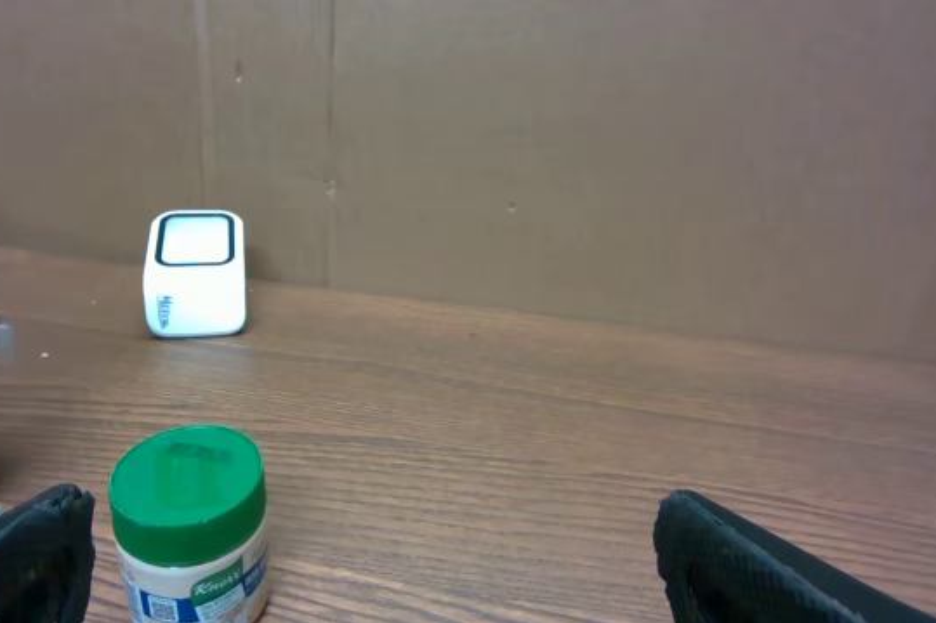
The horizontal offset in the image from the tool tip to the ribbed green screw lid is 8.7cm to the left.
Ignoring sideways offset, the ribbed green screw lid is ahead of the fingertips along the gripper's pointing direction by 12.2cm.
